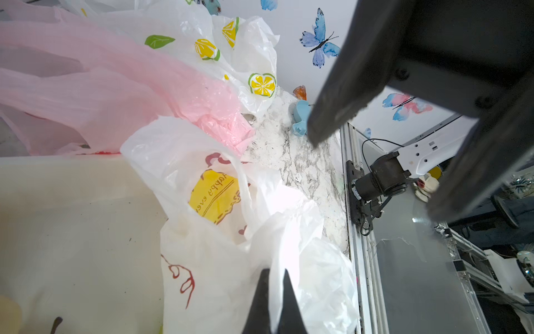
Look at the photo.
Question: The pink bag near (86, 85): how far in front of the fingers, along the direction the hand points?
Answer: 4.2 in.

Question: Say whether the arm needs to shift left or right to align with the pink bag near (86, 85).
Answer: Left.

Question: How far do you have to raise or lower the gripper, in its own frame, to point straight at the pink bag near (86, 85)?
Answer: 3.0 in up.

